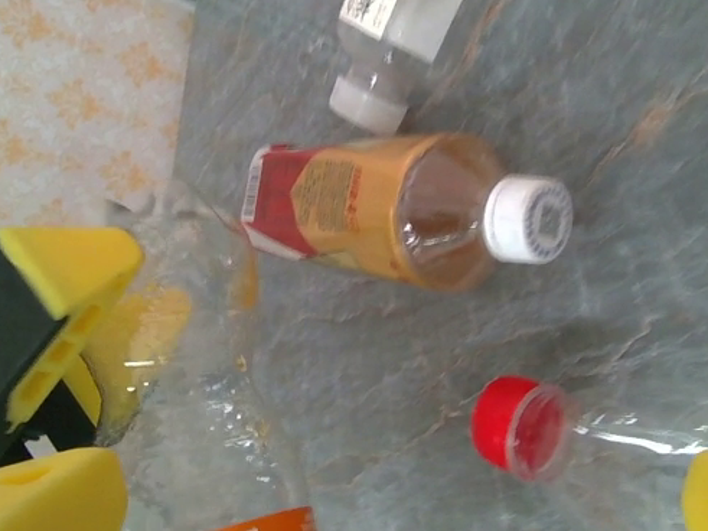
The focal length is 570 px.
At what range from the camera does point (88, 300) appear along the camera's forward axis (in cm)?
17.7

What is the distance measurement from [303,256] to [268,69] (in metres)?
0.260

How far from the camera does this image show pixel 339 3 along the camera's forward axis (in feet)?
1.305

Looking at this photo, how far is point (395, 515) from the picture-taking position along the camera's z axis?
0.276 meters

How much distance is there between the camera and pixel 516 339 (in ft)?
0.762

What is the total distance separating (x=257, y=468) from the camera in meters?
0.181

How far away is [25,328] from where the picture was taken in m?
0.167

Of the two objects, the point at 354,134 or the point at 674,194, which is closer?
the point at 674,194

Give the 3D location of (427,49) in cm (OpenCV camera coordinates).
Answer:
(3.7, -10.8, 28.0)

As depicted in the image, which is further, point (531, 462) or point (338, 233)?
point (338, 233)

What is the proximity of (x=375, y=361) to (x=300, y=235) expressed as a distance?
0.281 feet

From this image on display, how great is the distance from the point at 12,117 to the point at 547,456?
25.88 inches

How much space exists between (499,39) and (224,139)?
330 mm

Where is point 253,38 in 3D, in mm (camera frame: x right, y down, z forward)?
(-91, -206, 517)

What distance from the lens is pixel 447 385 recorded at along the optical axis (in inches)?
10.29

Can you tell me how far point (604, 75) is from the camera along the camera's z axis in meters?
0.216

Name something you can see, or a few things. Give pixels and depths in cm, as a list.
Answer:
- red-capped bottle (519, 427): 17.5 cm

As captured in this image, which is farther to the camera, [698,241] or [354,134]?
[354,134]
